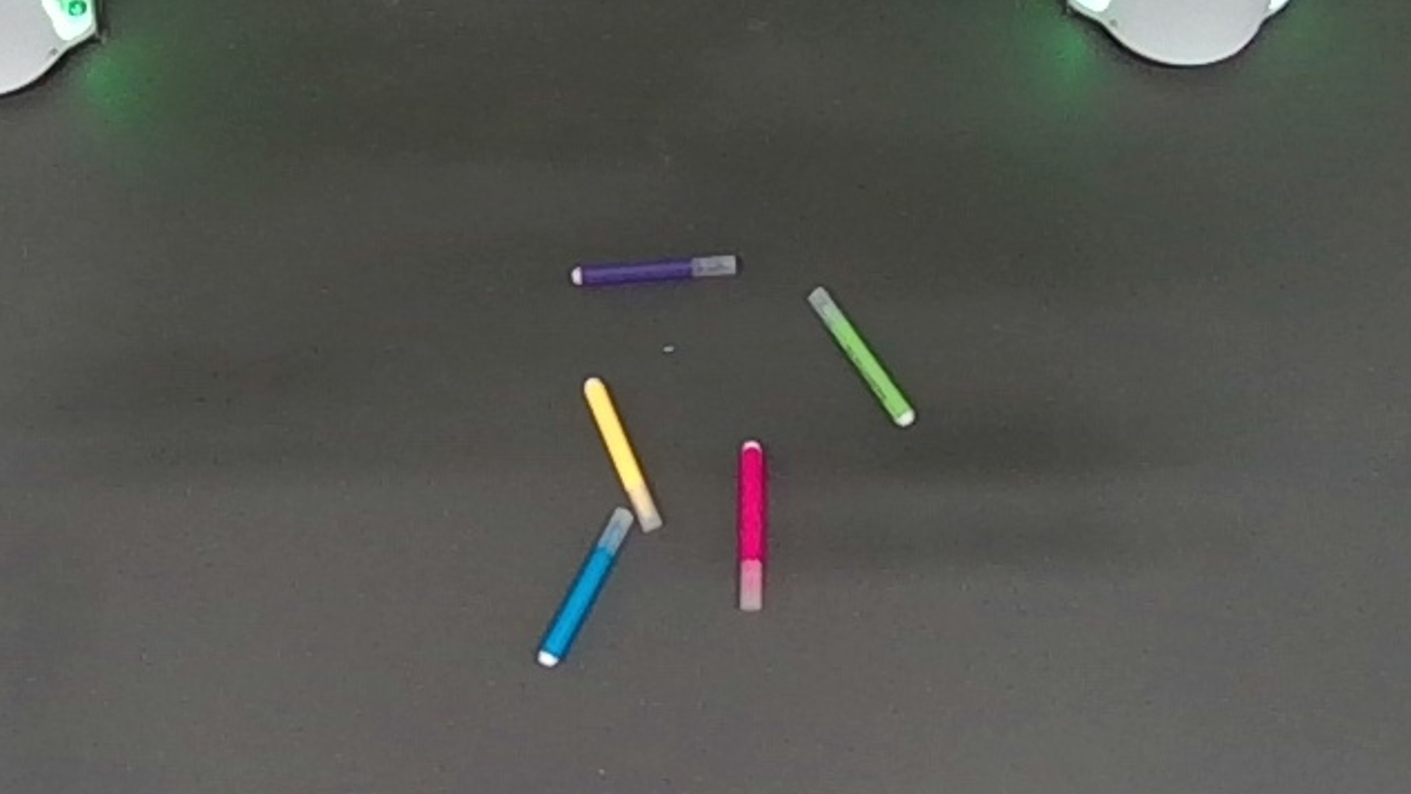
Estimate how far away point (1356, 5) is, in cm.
124.1
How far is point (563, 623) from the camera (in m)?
1.073
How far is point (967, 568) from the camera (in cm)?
108.4
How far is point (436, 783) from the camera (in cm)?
104.3
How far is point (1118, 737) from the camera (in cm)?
103.2
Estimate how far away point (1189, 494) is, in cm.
109.1
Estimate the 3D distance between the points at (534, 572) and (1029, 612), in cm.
36.8
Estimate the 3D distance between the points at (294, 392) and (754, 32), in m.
0.501
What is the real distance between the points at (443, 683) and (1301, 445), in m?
0.674
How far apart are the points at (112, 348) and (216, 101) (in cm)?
24.7
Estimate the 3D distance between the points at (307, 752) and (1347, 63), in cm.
102.2
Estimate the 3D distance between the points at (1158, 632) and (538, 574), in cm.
45.6
